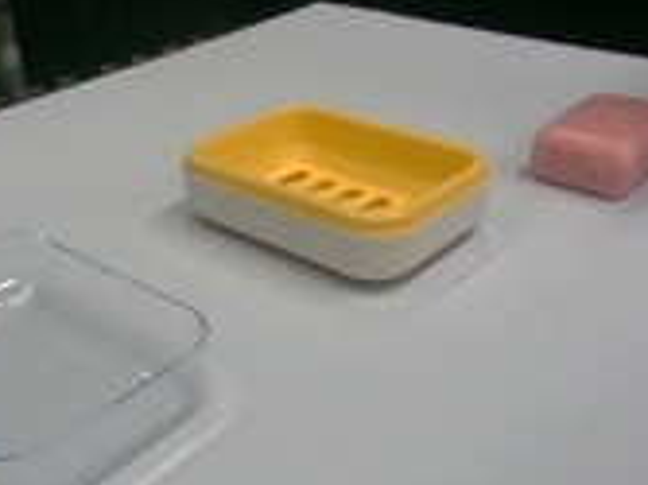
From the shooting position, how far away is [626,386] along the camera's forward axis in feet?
1.009

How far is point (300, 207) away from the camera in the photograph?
0.363 meters

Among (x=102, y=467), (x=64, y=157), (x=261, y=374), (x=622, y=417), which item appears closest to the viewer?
(x=102, y=467)

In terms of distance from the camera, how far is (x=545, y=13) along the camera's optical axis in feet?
3.907

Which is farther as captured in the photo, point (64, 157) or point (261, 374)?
point (64, 157)

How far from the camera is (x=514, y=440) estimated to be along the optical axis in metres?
0.282

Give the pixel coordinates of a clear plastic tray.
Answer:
[36,370]

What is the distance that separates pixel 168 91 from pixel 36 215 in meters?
0.198

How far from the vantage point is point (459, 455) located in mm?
276

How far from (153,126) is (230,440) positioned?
0.307 metres

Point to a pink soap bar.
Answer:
(611, 141)

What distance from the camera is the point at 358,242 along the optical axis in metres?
0.350

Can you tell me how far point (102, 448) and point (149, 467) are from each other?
1.7cm

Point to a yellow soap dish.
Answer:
[335,192]

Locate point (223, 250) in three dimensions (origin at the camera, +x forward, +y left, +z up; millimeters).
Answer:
(399, 48, -4)

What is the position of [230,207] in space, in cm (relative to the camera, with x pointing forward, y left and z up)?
(39.2, 4.4, 1.6)

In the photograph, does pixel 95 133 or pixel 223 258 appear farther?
pixel 95 133

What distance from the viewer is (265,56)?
2.182ft

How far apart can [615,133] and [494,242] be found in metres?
0.092

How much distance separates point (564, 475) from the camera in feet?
0.879
